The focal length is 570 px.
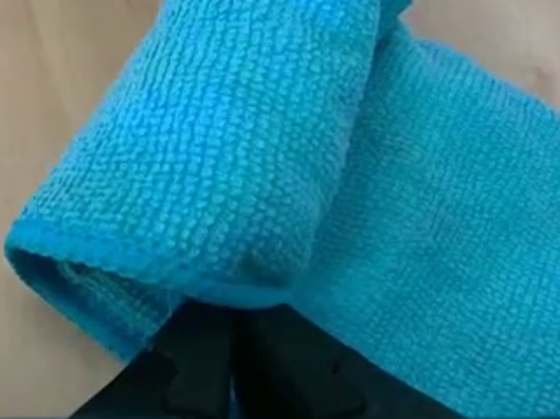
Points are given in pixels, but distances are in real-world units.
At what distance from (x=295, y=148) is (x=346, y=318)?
3.8 centimetres

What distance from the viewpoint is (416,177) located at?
0.127 meters

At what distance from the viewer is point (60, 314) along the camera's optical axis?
0.104m

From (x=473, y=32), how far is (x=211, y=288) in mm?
117

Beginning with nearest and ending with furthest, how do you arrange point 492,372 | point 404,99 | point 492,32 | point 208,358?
point 208,358, point 492,372, point 404,99, point 492,32

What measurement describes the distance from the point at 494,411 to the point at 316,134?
6.0 centimetres

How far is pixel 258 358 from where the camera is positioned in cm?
8.0

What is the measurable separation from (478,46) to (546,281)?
0.067 metres

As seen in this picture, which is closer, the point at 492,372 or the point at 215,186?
the point at 215,186

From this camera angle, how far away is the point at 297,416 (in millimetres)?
66

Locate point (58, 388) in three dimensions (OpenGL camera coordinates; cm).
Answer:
(-4.0, -3.3, -9.8)

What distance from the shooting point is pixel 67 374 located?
10.0 centimetres

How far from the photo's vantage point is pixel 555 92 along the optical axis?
0.522 feet

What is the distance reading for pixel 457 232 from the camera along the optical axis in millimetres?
124

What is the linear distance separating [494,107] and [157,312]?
0.091m

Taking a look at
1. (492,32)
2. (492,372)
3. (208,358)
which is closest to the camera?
(208,358)

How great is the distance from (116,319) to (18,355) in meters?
0.021

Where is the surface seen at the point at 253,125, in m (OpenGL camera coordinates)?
(-0.004, 0.013, -0.086)

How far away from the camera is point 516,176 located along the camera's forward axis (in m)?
0.134

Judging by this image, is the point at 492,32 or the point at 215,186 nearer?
the point at 215,186

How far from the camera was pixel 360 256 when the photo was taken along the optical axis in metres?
0.116

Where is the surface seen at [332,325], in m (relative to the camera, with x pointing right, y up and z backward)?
(0.009, -0.021, -0.109)

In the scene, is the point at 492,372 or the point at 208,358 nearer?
the point at 208,358
